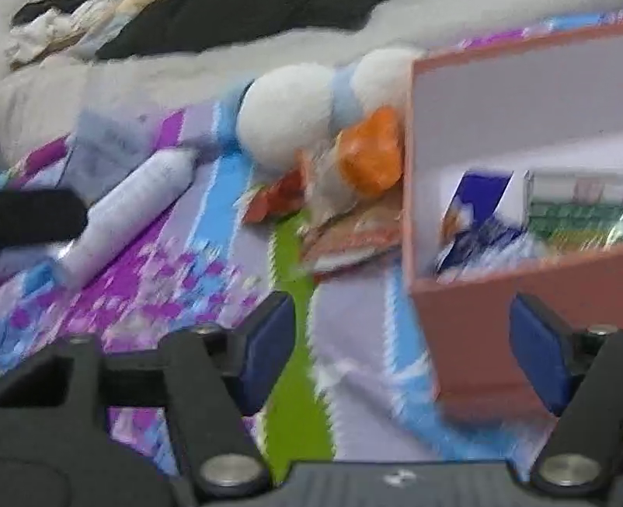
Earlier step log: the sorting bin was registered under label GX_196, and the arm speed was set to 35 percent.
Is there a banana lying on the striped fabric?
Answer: No, there is no banana on the striped fabric.
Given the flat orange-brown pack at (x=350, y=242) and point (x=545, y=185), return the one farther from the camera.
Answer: flat orange-brown pack at (x=350, y=242)
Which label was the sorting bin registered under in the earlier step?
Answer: The sorting bin was registered under label GX_196.
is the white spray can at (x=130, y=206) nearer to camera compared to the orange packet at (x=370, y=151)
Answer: no
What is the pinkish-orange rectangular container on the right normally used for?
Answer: Holding or storing items
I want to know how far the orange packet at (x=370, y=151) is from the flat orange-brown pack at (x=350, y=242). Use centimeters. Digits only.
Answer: 9.1
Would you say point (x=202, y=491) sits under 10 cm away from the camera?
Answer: yes
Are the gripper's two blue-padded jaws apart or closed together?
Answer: Apart
